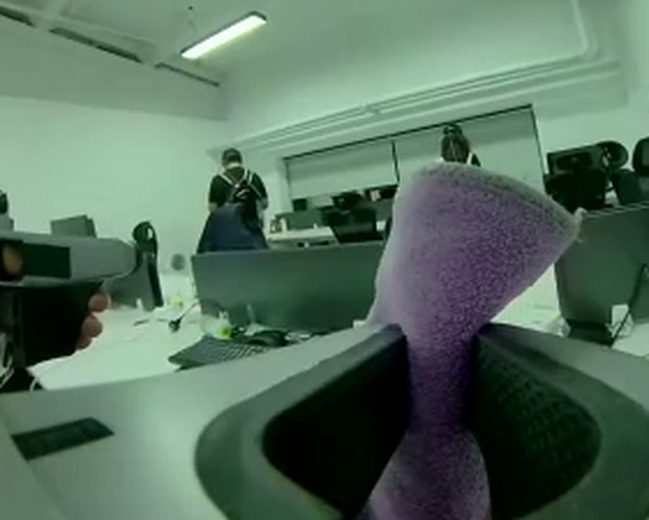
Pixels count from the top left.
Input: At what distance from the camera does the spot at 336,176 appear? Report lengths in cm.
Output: 478.8
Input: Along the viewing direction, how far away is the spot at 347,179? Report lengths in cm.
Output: 467.9
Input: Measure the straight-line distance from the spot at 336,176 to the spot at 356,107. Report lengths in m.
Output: 1.379
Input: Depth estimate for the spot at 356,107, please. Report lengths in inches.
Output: 137.9
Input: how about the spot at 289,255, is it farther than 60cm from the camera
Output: Yes
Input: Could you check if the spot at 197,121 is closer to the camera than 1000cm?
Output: Yes
